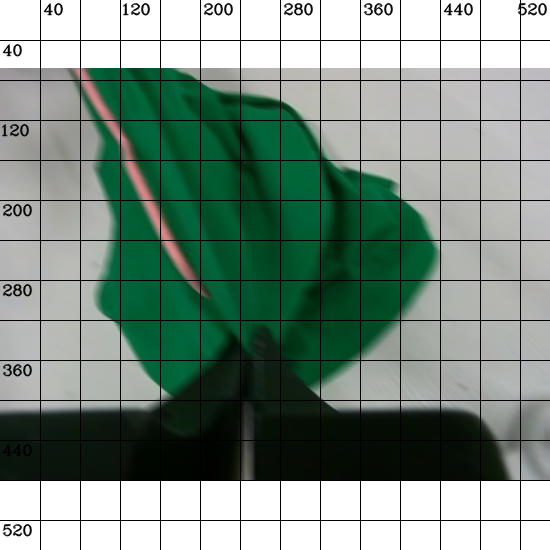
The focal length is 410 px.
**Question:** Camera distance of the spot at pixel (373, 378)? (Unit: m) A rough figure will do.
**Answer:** Roughly 0.29 m.

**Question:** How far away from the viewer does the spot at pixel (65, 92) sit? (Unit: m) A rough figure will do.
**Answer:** Maybe 0.49 m.

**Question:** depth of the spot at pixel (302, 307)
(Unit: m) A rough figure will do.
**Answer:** That's 0.31 m.

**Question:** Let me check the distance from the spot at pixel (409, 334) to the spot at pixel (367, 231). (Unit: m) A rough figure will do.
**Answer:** It's about 0.08 m.

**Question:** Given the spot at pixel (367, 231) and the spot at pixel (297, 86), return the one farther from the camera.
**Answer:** The spot at pixel (297, 86) is further away.

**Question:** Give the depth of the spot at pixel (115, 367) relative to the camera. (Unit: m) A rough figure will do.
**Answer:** About 0.34 m.

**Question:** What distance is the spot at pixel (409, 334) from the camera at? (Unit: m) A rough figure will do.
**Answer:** It's 0.30 m away.

